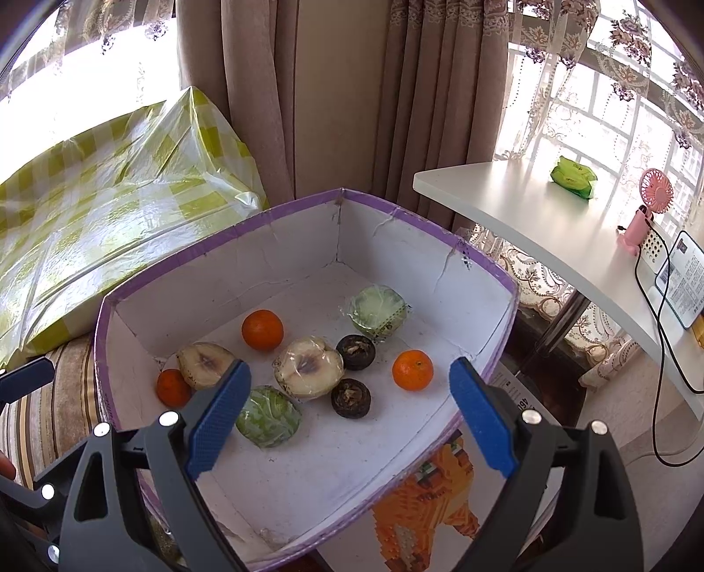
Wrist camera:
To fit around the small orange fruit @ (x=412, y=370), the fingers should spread 0.040 m.
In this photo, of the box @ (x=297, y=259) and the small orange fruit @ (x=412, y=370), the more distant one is the box.
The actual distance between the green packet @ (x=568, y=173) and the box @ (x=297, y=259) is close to 0.728 m.
